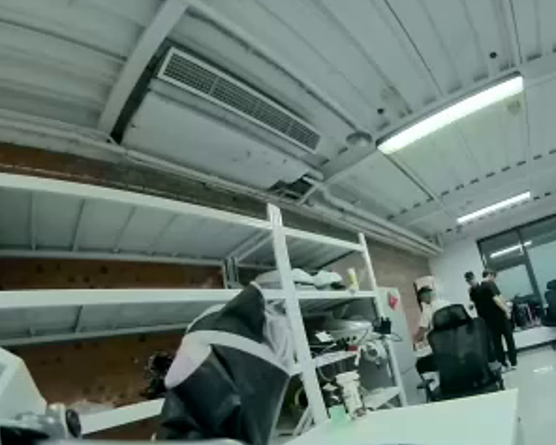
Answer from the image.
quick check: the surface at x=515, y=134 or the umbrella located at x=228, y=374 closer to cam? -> umbrella located at x=228, y=374
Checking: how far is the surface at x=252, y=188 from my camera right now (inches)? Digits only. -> 106.8
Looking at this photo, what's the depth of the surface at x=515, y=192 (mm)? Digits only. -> 3429
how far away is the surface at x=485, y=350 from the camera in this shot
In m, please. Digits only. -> 1.608
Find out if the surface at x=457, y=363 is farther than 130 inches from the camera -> Nope
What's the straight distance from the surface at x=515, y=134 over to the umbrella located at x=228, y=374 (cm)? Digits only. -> 381.0
